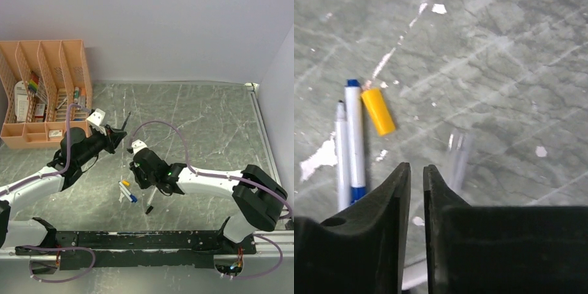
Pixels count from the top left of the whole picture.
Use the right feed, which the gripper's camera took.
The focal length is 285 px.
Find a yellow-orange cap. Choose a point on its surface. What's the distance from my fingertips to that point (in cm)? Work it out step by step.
Where the fingertips would meet: at (416, 171), depth ≈ 14.9 cm
Yellow-orange cap: at (378, 111), depth ≈ 18.3 cm
Ahead = object depth - fingertip depth = 18.3 - 14.9 = 3.4 cm
Right of the fingertips ≈ -2.6 cm
Down from the fingertips ≈ -3.4 cm
Straight-line distance = √(ahead² + right² + down²) = √(3.4² + (-2.6)² + (-3.4)²) = 5.5 cm
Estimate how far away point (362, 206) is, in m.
0.091
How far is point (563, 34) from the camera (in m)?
0.173
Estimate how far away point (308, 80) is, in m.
0.195
